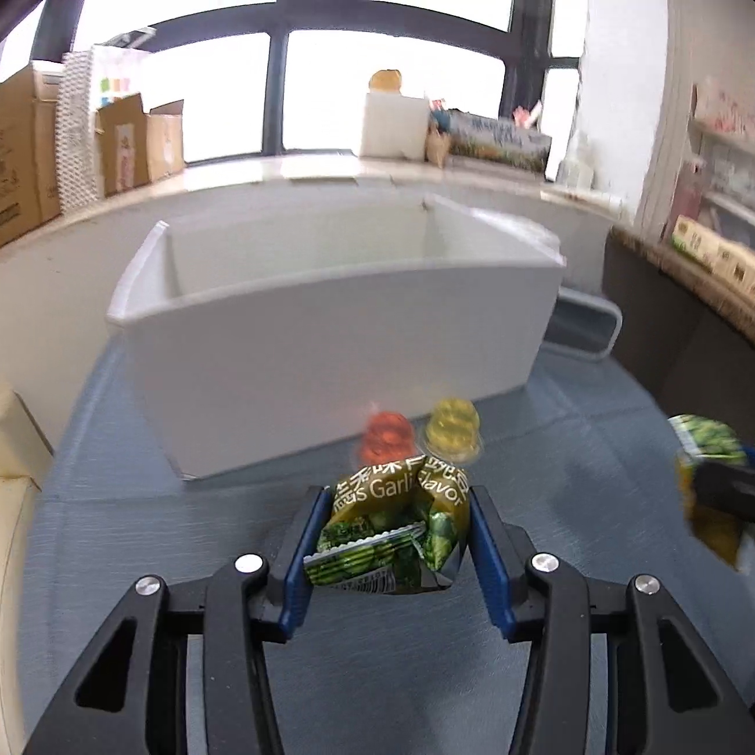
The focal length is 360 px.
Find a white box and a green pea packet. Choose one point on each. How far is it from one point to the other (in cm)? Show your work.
White box: pixel (276, 320), depth ≈ 16.1 cm
Green pea packet: pixel (396, 531), depth ≈ 9.8 cm
Gap in the image plane ≈ 9.5 cm
Depth gap = 16.1 - 9.8 = 6.3 cm
Total distance = sqrt(gap in the image plane^2 + depth gap^2) = sqrt(9.5^2 + 6.3^2) = 11.4 cm
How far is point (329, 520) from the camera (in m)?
0.102
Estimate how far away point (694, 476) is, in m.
0.100
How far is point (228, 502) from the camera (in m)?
0.193
